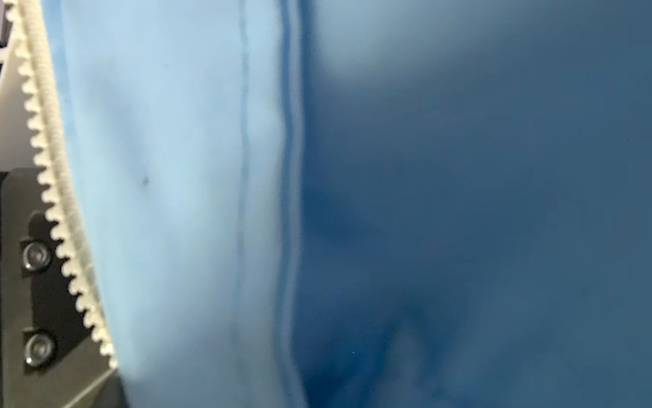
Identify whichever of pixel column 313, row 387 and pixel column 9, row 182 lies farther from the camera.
pixel column 9, row 182
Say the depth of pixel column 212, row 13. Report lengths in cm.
around 5.6 cm
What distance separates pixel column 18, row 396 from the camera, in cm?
around 10.8 cm
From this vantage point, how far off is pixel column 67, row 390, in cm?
around 10.3 cm
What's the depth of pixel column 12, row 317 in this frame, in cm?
around 10.9 cm
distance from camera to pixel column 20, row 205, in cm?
around 11.1 cm
